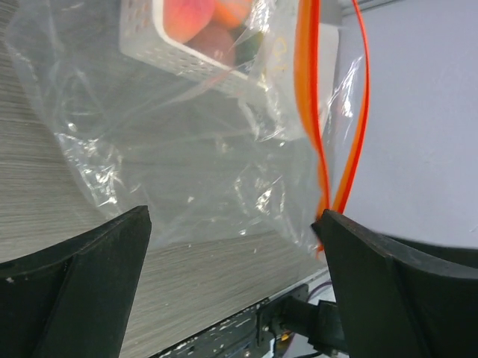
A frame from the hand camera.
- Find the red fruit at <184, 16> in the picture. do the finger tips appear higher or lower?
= lower
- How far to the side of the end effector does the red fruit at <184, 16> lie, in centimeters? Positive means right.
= -5.2
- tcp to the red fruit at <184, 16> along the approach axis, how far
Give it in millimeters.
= 224
